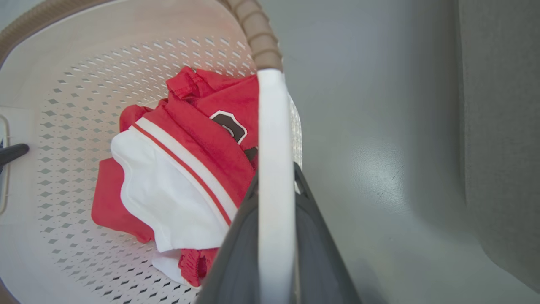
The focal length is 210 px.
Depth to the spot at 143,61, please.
18.0 centimeters
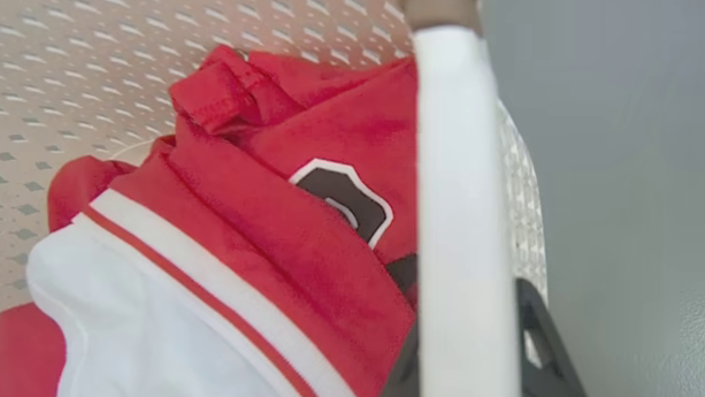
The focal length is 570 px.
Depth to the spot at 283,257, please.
17.1 centimeters
